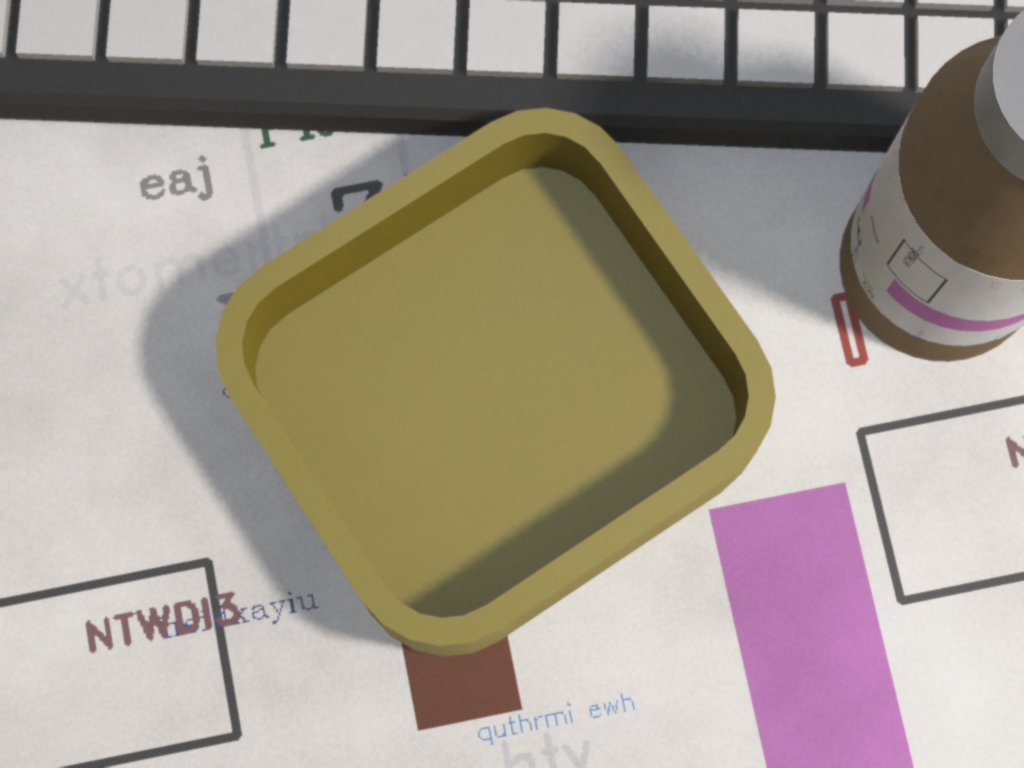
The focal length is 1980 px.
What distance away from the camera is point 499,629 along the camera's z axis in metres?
0.383

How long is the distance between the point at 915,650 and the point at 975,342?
64 mm

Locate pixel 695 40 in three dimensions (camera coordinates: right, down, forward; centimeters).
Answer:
(3.9, -7.3, 41.8)

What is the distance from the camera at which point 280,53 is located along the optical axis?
0.420 m

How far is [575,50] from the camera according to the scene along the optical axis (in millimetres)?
418

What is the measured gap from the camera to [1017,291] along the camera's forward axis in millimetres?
365

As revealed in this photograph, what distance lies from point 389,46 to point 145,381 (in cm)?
8.8

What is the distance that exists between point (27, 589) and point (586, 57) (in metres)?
0.161

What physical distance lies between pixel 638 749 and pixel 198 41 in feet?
0.569

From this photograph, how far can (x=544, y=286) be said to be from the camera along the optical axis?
42.1 cm

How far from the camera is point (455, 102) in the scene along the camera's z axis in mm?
418

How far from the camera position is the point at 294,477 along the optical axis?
39.0cm

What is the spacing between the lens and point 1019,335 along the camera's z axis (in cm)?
42.2

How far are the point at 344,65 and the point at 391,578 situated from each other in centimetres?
10.8

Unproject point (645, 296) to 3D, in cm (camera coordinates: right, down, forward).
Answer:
(2.8, -1.9, 42.1)

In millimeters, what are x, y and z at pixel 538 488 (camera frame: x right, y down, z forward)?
(6, 22, 411)

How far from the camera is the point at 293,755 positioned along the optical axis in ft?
1.321

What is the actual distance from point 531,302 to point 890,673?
0.107 meters
